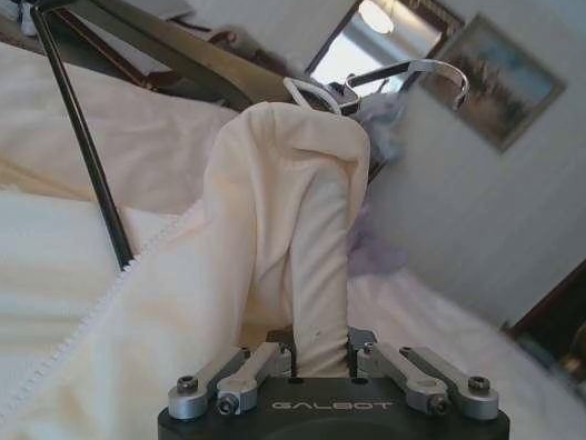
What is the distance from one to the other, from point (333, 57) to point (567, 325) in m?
2.590

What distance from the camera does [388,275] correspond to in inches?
49.07

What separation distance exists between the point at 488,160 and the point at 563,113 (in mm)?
569

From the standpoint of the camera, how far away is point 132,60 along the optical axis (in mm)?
2900

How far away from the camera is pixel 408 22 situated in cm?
315.9

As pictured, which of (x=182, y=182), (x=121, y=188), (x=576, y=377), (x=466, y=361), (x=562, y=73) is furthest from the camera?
(x=562, y=73)

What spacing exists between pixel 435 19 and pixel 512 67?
0.636m

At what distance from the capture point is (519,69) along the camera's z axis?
10.054ft

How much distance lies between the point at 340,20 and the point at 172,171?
2974 mm

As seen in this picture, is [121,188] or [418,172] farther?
[418,172]

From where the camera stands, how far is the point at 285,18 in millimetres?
3390

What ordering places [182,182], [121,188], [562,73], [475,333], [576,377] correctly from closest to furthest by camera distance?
[121,188]
[182,182]
[475,333]
[576,377]
[562,73]

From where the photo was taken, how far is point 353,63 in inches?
128.87

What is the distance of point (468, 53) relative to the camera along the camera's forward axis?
10.246ft

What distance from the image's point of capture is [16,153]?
1.583 feet

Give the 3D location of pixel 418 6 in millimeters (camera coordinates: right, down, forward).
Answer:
(891, -1516, 3129)

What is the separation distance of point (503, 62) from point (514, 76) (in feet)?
0.401

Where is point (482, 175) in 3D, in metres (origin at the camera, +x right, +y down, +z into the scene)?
(1.399, -0.332, 3.218)

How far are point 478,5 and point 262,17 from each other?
1.571m

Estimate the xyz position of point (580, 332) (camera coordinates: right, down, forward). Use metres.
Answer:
(1.390, 0.546, 2.050)

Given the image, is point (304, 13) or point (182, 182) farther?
point (304, 13)

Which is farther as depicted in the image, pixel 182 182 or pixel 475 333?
pixel 475 333

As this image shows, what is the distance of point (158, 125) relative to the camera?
2.965 ft
